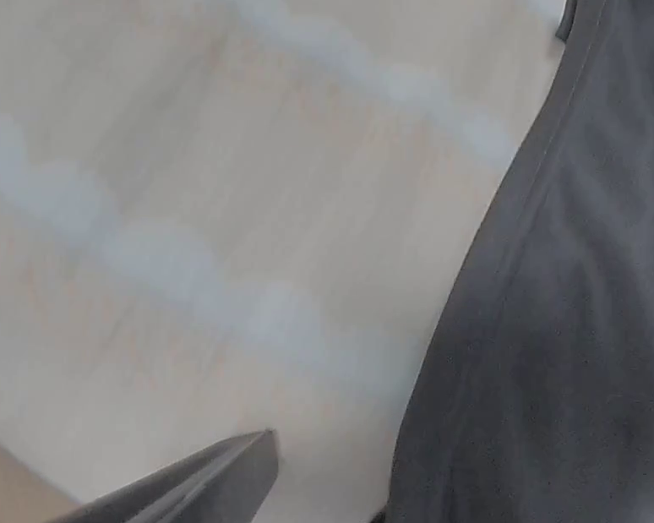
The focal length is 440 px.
(1) Less than 0.2 m from the camera: is that where the spot at (394, 240) is? Yes or no?
Solution: yes
(2) Guess how far the spot at (571, 66) is from the lens. Give it in m. Number only.
Solution: 0.127
(3) Estimate the distance between the camera and the spot at (638, 413). Give it in m. Number only.
Solution: 0.104
(4) I want to know how far the spot at (542, 487) is from the camera. Give it in m. Number only.
Solution: 0.098
(5) Can you tell how far the spot at (166, 68) is from the camera in m? Number only.
Solution: 0.114
